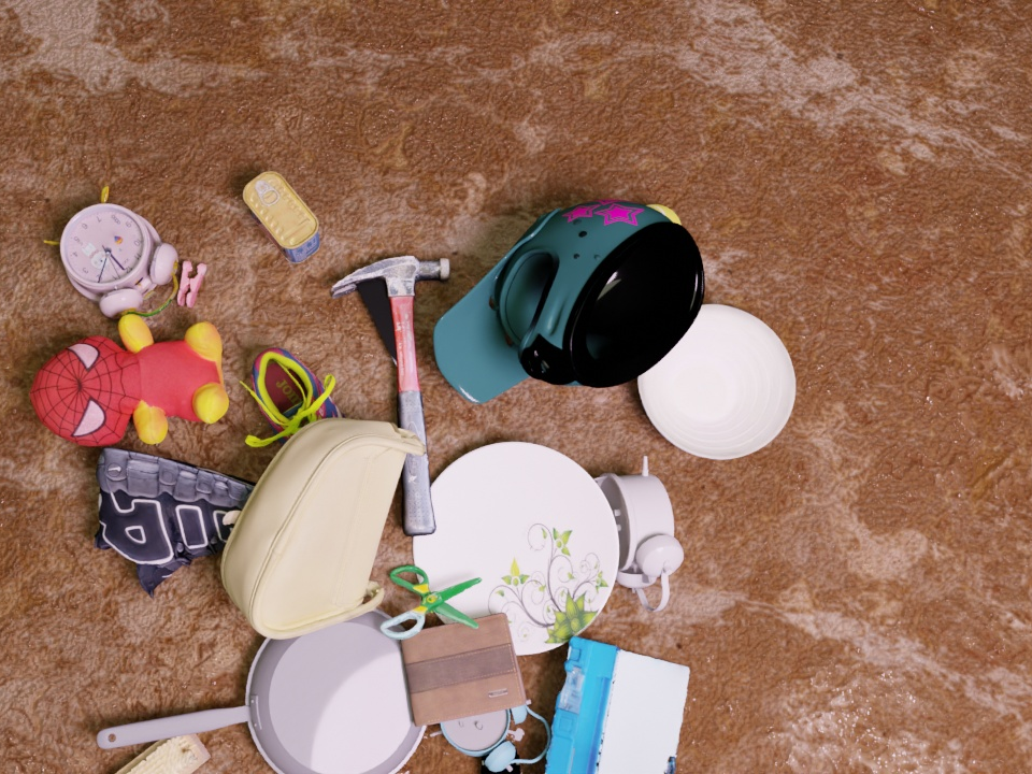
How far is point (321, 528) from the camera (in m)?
0.982
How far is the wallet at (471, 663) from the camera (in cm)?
104.3
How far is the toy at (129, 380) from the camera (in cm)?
110.7
